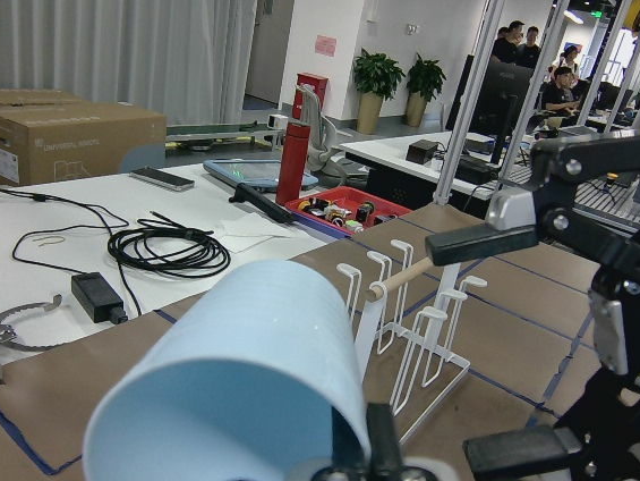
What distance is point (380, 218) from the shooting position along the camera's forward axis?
139.4 centimetres

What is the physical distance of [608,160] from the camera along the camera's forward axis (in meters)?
0.173

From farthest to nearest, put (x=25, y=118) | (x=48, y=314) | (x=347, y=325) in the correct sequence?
1. (x=25, y=118)
2. (x=48, y=314)
3. (x=347, y=325)

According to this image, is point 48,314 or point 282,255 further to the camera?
point 282,255

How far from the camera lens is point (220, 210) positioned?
1316 millimetres

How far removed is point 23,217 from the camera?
107.5cm

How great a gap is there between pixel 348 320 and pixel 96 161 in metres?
3.034

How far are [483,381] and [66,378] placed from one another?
1.714 feet

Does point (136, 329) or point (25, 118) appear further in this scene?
point (25, 118)

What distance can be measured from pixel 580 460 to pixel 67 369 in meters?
0.545

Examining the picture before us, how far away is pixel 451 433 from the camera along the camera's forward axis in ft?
1.997

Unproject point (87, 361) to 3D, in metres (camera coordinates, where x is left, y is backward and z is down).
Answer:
(0.266, -0.605, 0.139)

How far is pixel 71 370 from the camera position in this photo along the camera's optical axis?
58.6 cm

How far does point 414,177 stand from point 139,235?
4.150ft

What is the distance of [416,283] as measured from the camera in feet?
3.156

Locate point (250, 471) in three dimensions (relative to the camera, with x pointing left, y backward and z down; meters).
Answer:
(0.022, -0.168, 0.074)

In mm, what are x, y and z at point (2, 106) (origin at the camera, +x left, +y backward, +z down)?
(1663, -2786, -704)

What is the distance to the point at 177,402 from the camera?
6.47 inches

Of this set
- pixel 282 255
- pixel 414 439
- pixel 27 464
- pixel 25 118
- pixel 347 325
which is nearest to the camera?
pixel 347 325

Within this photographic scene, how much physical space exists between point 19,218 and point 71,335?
437 millimetres

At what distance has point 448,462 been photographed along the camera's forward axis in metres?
0.566

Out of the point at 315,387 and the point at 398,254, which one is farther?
the point at 398,254

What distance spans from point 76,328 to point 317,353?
0.740 meters
